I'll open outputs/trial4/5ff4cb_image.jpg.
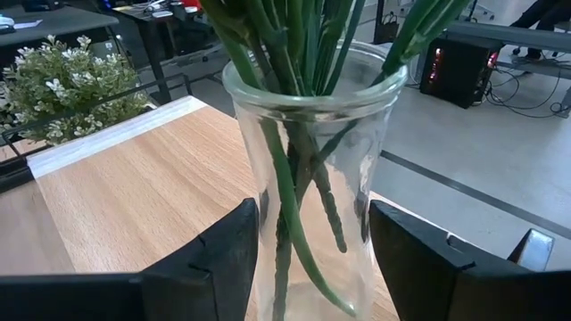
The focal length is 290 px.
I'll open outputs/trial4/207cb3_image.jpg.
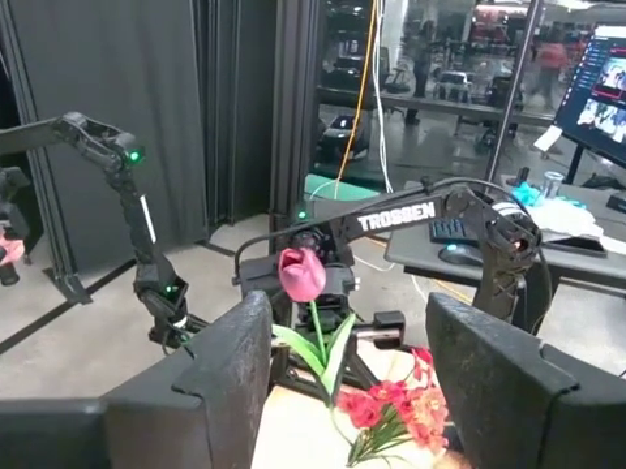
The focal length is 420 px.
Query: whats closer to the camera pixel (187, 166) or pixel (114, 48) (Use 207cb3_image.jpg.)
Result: Out of pixel (187, 166) and pixel (114, 48), closest to the camera is pixel (114, 48).
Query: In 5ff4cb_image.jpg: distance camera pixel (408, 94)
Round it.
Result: The camera sees pixel (408, 94) at a depth of 2.6 m.
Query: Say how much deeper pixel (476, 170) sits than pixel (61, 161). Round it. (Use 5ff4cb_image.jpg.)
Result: How much farther pixel (476, 170) is than pixel (61, 161) from the camera: 1.4 m.
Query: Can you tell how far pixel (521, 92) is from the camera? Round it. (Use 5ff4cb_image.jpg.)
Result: The camera sees pixel (521, 92) at a depth of 2.4 m.
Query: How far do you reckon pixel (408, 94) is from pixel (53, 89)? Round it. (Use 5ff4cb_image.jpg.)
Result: Measured in 3D, the distance from pixel (408, 94) to pixel (53, 89) is 2.6 m.
